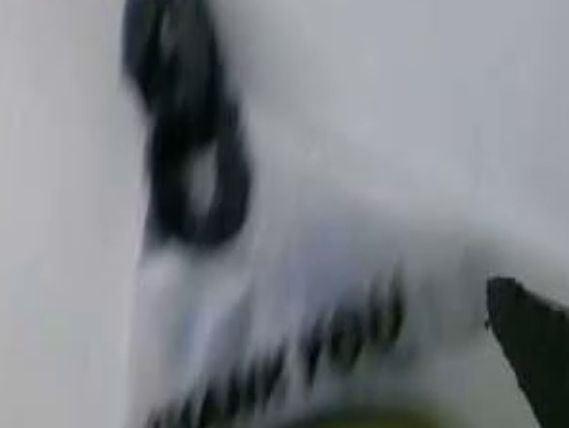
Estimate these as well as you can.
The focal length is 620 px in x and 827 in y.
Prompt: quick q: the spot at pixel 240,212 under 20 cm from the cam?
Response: no

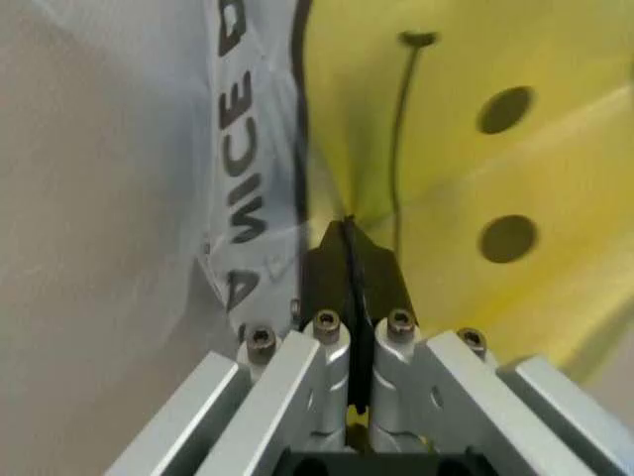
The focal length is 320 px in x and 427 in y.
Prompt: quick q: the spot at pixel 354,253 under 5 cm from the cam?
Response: no

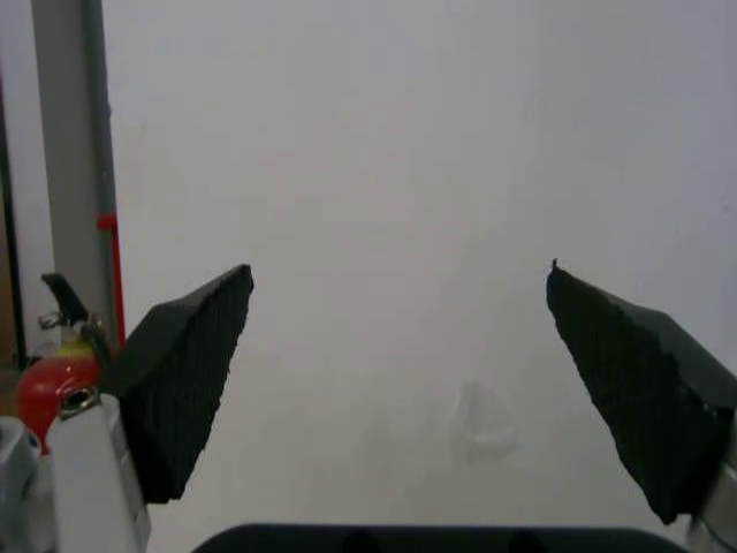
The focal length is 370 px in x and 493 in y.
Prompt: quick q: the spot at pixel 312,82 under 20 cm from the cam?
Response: no

